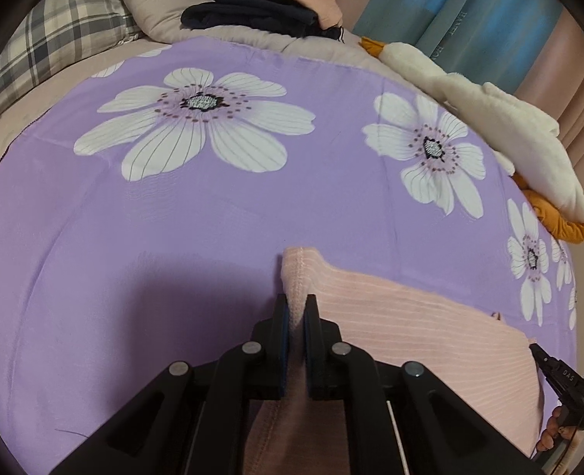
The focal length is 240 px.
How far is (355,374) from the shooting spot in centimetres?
6.0

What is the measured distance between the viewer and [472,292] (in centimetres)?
18.7

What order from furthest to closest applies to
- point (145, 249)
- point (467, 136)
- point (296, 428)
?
point (467, 136)
point (145, 249)
point (296, 428)

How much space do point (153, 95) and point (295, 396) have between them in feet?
0.989

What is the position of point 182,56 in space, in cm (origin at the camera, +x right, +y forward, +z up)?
(-18.0, 26.8, 29.4)

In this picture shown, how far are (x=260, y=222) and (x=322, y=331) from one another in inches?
3.42

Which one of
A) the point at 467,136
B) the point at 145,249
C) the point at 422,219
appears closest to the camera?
the point at 145,249

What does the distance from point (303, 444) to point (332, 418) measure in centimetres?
2.0

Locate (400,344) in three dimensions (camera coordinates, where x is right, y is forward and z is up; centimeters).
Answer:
(6.9, 12.9, -6.8)

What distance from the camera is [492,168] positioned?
30.1 cm

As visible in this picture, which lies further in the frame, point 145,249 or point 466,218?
point 466,218

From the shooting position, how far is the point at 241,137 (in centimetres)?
19.7

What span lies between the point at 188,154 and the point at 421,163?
284 mm

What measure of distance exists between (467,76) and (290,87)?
3.472 feet

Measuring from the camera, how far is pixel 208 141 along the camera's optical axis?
0.590 feet

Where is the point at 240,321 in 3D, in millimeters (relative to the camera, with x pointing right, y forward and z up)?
(-26, 114, -43)

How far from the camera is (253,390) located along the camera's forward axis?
6.2 cm

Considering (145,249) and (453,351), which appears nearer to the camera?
(145,249)

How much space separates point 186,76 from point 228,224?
0.819 feet

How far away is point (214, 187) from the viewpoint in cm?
15.5

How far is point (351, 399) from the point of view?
0.169 ft

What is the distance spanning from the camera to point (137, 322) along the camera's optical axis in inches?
3.67

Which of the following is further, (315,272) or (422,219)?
(422,219)
